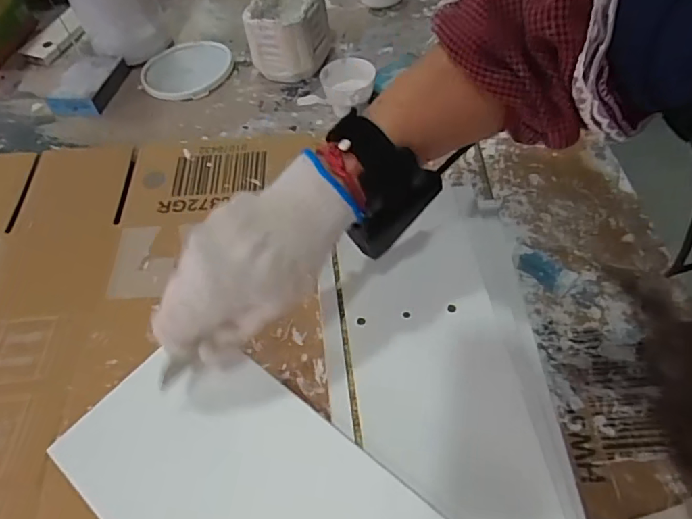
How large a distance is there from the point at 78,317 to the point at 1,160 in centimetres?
25.3

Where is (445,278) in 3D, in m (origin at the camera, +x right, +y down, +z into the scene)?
(0.073, 0.014, 0.376)

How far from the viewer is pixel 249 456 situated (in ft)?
0.967

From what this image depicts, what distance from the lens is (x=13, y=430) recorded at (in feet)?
1.340

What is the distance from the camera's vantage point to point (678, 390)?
15.02 inches

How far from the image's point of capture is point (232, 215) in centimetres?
29.5

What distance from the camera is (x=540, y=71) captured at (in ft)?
0.909

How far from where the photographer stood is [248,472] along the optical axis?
29.1 cm

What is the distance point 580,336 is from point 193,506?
313mm

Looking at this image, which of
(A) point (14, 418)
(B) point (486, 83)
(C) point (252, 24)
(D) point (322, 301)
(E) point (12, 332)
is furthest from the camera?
(C) point (252, 24)

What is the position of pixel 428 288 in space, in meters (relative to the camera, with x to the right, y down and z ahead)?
(0.060, 0.021, 0.373)

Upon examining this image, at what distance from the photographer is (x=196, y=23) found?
2.600 feet

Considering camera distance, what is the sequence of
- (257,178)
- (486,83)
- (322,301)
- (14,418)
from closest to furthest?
(486,83)
(322,301)
(14,418)
(257,178)

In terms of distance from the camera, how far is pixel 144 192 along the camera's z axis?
1.808ft

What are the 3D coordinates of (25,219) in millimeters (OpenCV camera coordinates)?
(-336, -41, 538)

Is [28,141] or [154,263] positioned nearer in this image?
[154,263]

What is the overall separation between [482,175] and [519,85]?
9.78 inches

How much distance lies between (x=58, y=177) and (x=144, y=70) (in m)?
0.217

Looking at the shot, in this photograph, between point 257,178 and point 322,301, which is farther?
point 257,178

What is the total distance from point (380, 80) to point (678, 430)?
0.476 m

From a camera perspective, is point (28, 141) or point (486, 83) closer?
point (486, 83)

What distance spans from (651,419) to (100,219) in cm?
52.5

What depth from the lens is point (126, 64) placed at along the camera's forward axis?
2.315 ft
